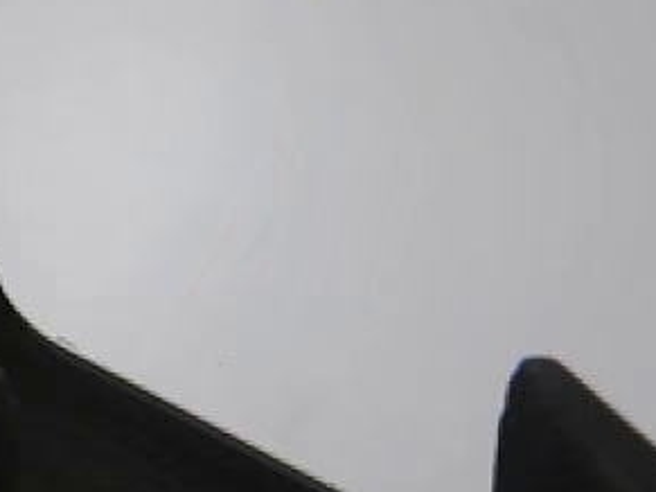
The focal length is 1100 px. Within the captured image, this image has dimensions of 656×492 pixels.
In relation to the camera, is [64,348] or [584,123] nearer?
[64,348]

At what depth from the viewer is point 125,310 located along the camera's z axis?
0.329 metres

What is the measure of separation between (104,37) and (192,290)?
3.66 inches

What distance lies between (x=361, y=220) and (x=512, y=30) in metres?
0.088

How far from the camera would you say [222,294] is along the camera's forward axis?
13.13 inches

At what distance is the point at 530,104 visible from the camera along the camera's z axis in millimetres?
367

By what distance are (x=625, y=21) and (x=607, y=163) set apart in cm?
5.5

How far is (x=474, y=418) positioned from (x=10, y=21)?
196mm

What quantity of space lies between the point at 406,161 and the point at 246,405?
0.309 ft

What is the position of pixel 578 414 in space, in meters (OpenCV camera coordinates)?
(0.023, 0.016, 0.106)

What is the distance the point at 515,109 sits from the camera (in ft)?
1.200

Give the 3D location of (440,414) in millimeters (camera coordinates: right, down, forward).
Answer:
(33, 49, 327)

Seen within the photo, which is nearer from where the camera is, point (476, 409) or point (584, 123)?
point (476, 409)

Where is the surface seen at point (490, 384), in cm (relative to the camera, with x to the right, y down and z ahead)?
(4.8, 4.1, 33.2)

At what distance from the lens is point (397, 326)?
1.099ft

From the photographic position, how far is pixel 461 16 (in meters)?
0.377

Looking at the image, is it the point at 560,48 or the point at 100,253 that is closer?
the point at 100,253

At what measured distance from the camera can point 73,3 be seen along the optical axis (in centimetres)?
36.4

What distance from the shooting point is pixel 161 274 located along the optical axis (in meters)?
0.334

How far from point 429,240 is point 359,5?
8.7 cm

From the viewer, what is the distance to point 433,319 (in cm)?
33.7
